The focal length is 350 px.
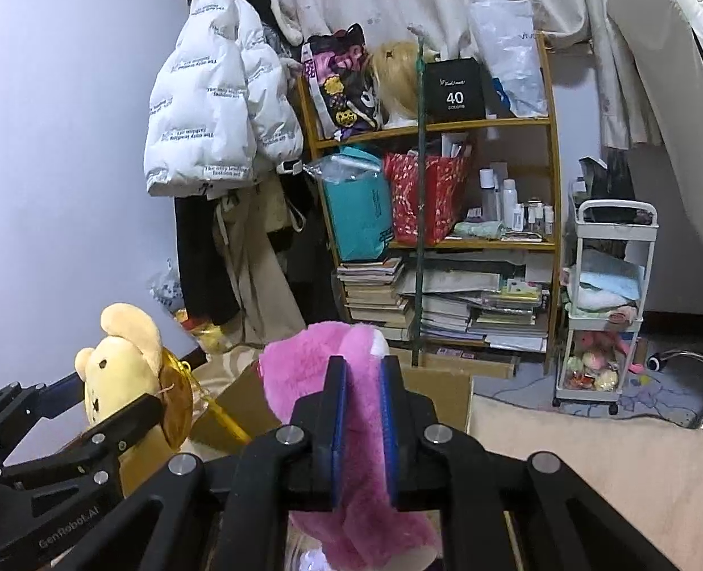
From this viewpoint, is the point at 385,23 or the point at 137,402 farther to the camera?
the point at 385,23

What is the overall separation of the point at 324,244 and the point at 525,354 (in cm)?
76.6

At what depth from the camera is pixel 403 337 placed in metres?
1.130

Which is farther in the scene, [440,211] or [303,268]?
[303,268]

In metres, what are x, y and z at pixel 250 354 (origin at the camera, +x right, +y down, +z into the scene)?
(-0.195, 0.133, 0.650)

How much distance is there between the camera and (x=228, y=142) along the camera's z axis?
764 mm

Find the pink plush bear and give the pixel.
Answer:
[358,491]

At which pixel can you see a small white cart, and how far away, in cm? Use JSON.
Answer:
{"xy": [608, 309], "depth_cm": 65.5}

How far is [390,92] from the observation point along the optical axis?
0.868 metres

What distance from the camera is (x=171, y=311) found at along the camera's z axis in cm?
113.2

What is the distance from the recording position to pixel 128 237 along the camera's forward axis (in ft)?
3.488

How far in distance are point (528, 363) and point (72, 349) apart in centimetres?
153.1

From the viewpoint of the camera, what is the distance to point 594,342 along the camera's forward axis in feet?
2.838

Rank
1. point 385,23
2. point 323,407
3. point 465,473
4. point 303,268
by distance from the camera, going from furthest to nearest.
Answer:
point 303,268 → point 385,23 → point 323,407 → point 465,473

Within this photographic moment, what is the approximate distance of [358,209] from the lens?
957 millimetres

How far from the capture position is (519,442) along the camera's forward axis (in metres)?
0.340

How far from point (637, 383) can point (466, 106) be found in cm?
95.2

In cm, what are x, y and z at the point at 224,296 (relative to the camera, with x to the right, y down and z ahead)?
(-42.7, 3.9, 112.5)

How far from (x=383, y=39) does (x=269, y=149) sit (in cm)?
52.3
